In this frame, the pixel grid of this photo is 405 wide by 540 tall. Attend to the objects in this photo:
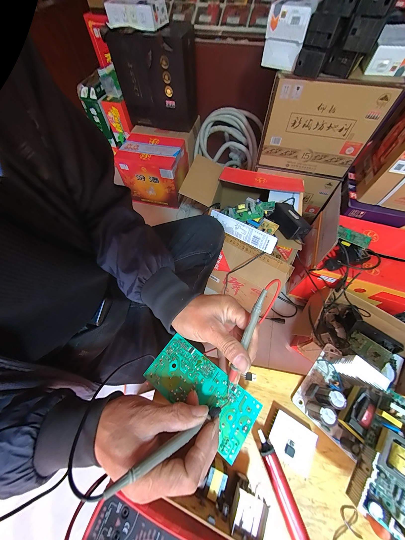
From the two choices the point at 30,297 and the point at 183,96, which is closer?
the point at 30,297

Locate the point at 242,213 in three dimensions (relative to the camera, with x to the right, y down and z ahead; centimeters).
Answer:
(13.1, -18.7, 63.8)

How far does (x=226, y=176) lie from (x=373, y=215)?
2.014 feet

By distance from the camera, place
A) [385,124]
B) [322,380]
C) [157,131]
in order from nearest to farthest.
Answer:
[322,380] → [385,124] → [157,131]

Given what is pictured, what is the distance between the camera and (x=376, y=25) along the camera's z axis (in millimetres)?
485

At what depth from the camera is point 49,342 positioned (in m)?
0.27

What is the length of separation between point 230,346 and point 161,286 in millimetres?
130

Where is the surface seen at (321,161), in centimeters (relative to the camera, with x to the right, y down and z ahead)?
(49.8, -45.5, 80.8)

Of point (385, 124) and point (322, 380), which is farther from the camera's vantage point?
point (385, 124)

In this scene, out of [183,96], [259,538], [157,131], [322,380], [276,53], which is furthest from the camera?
[157,131]

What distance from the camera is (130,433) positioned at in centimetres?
19.0

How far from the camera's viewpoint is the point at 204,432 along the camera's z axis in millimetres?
201

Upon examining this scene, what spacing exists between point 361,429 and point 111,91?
150.2cm

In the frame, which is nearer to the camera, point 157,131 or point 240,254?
point 240,254

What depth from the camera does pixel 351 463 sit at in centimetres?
24.8

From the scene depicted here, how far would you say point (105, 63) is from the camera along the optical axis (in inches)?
41.81

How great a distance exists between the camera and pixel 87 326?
0.38 metres

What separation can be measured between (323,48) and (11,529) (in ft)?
5.64

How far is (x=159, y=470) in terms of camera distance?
0.572 feet

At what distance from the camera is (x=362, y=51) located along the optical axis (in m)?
0.53

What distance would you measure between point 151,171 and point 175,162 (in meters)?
0.13

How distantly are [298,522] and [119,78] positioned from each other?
4.920 ft

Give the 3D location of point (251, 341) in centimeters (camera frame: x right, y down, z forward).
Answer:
(6.1, 8.8, 23.8)
